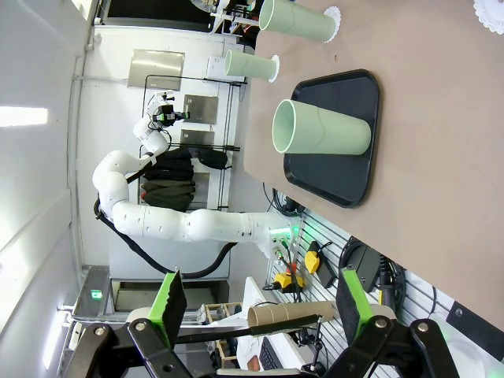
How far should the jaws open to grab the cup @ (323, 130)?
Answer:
About 7.4 centimetres.
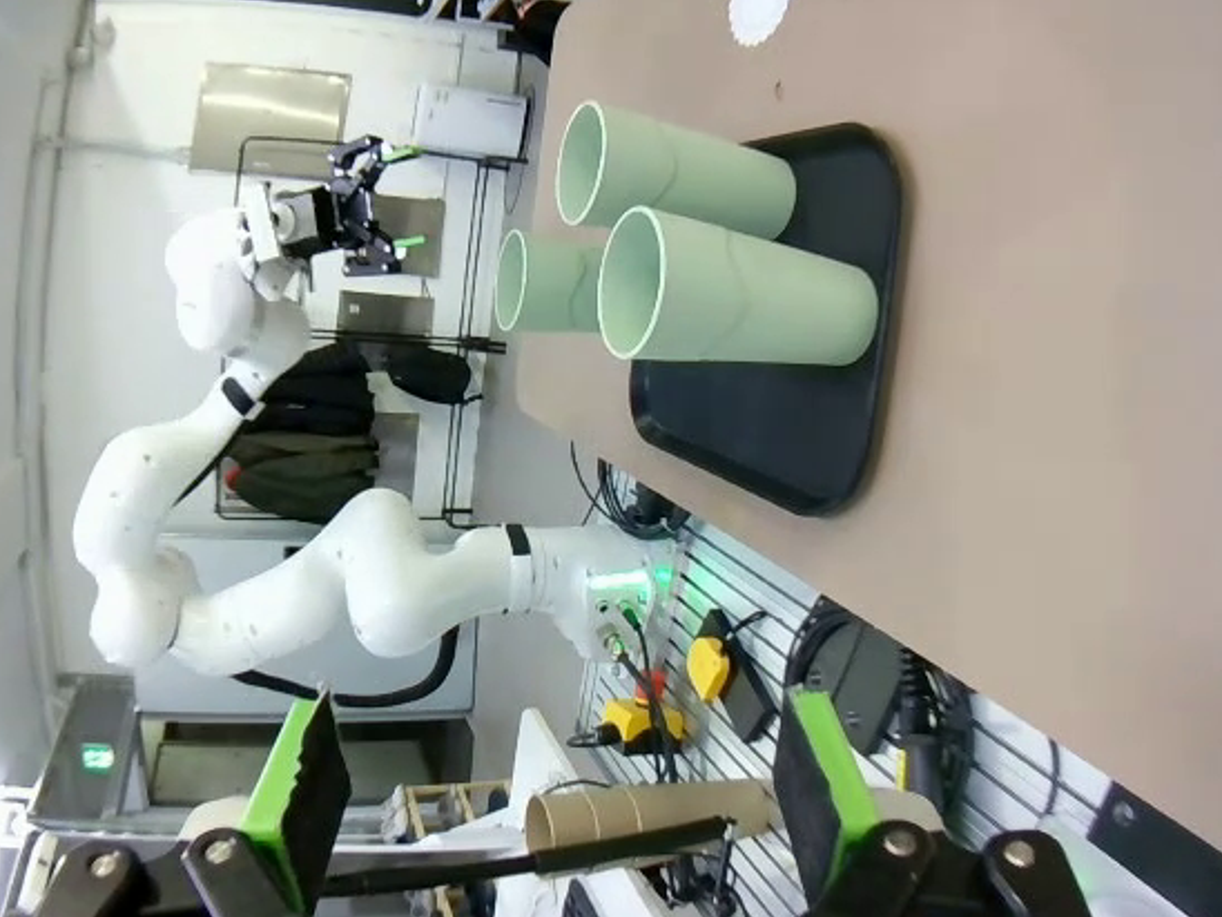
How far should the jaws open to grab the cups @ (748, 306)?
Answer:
About 7.5 centimetres.
